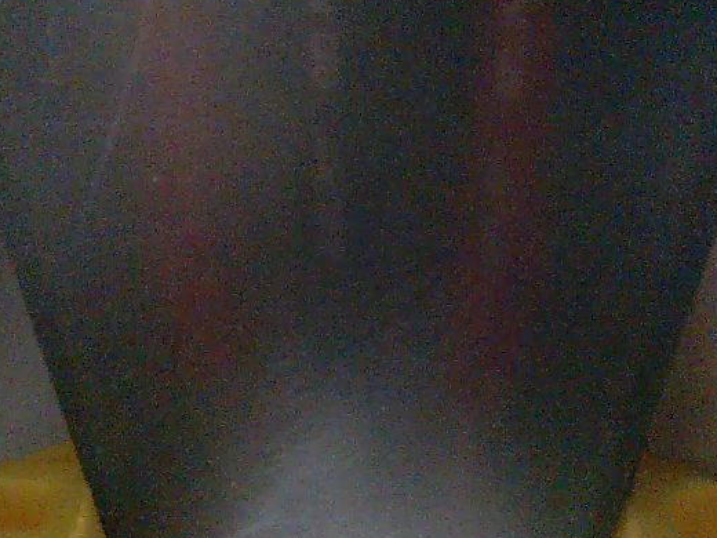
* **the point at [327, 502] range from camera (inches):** 2.4
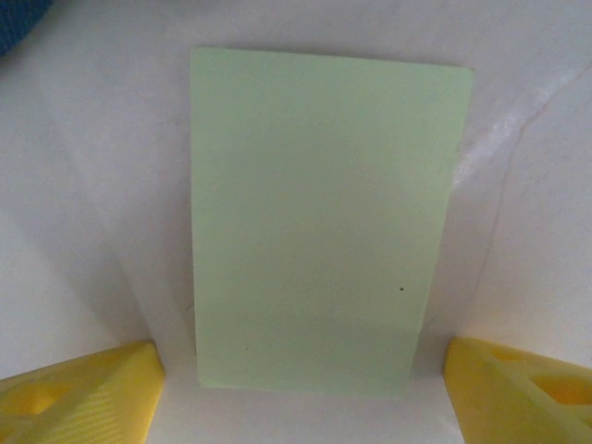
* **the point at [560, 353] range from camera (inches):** 3.6
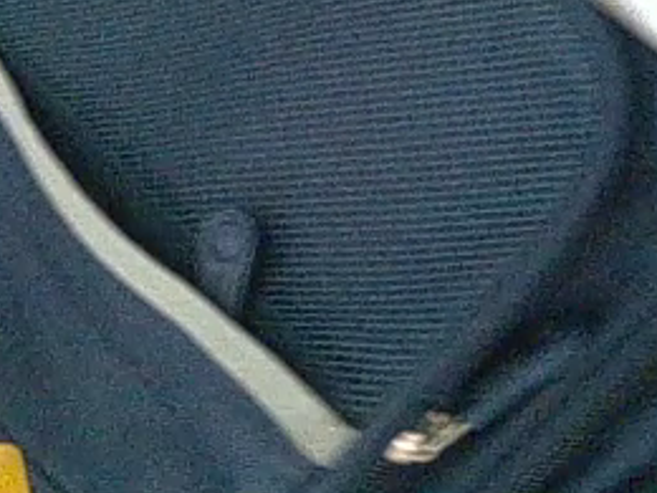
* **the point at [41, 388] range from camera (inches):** 9.4
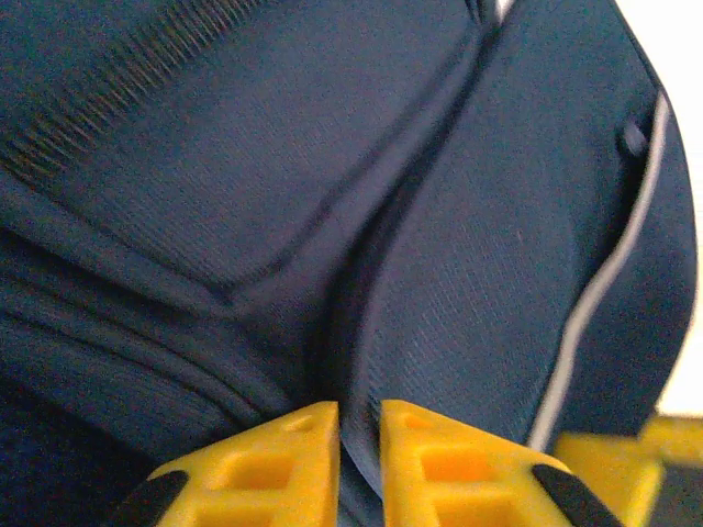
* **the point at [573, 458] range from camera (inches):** 6.0
